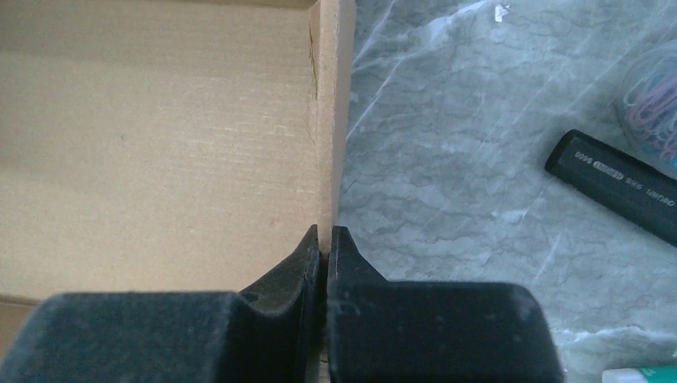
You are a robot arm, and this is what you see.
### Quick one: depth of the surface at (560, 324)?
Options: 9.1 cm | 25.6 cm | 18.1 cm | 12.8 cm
18.1 cm

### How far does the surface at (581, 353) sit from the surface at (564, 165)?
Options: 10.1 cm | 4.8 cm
10.1 cm

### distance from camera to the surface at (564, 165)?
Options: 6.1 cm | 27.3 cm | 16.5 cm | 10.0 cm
16.5 cm

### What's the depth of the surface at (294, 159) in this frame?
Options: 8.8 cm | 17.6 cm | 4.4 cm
17.6 cm

